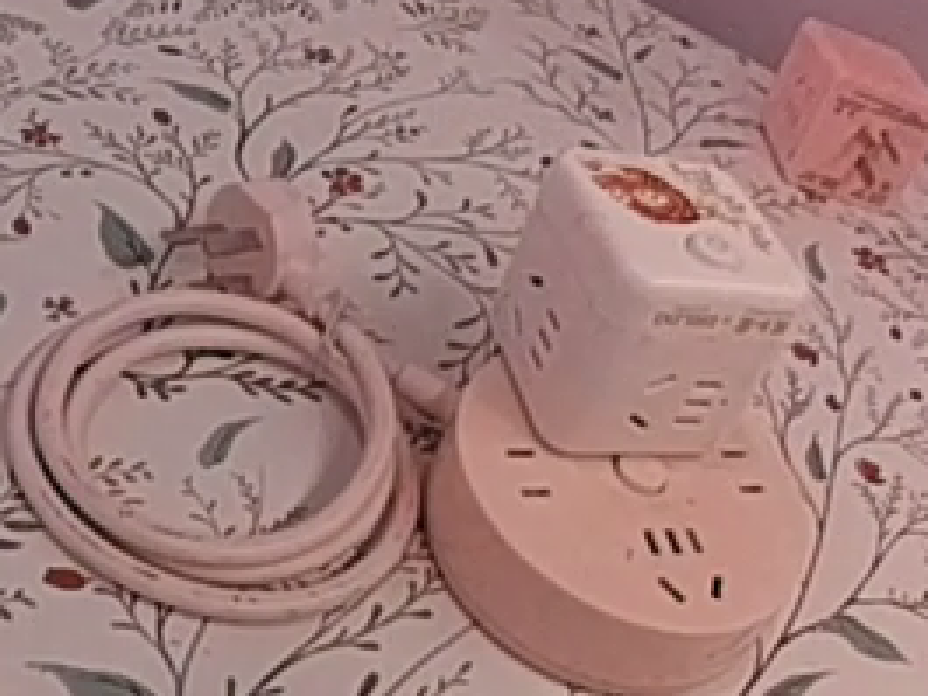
- I'd like to know the width of the white cube socket at x=653, y=299.
- 2.8 in
